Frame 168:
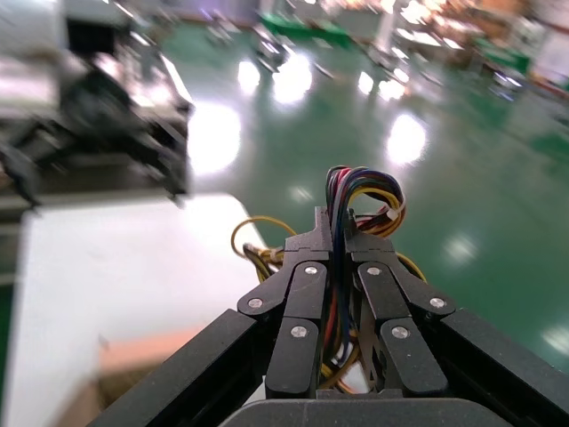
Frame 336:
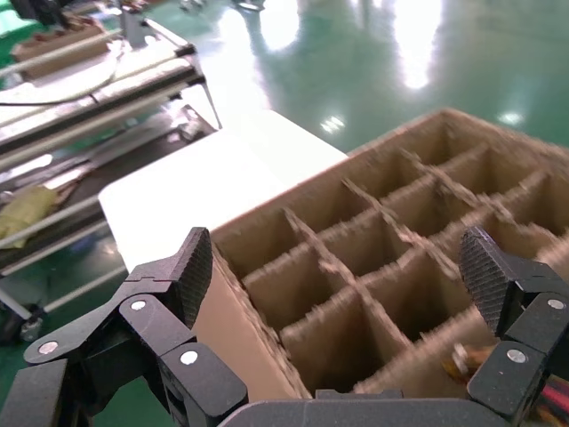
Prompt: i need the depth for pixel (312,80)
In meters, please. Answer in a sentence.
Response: In camera coordinates, pixel (312,80) has a depth of 3.01 m.

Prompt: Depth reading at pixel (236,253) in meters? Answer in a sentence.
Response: The camera sees pixel (236,253) at a depth of 0.49 m.

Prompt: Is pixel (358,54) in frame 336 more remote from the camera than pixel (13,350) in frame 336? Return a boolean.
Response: True

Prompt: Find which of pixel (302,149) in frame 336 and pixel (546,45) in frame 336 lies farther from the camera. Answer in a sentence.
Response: Of pixel (302,149) in frame 336 and pixel (546,45) in frame 336, the camera is farther from pixel (546,45) in frame 336.

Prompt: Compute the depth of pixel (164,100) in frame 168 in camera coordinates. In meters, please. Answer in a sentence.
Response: Pixel (164,100) in frame 168 is at a depth of 1.53 m.

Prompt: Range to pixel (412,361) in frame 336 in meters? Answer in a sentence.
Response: Pixel (412,361) in frame 336 sits 0.30 m from the camera.

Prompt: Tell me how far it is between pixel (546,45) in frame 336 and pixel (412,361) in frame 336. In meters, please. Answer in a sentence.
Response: Between pixel (546,45) in frame 336 and pixel (412,361) in frame 336, the distance is 3.08 m.

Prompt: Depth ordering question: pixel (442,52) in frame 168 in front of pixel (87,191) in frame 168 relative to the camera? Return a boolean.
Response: False

